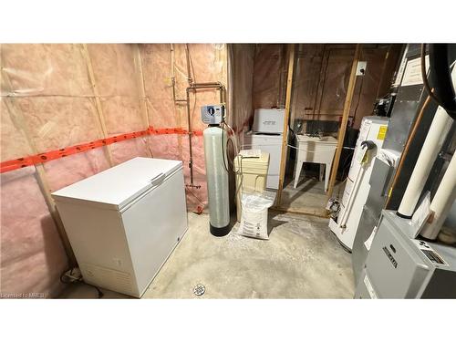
What is the real-world size of the chest freezer lid near <119, 182> at its longest?
1.06 m

how far apart the bag of water softener salt near <255, 213> and the chest freezer lid near <119, 182>
1.33 m

Depth estimate for the bag of water softener salt, please.
2.37 m

Tell me the distance between the camera and the chest freezer lid near <119, 182>.
1.85 m

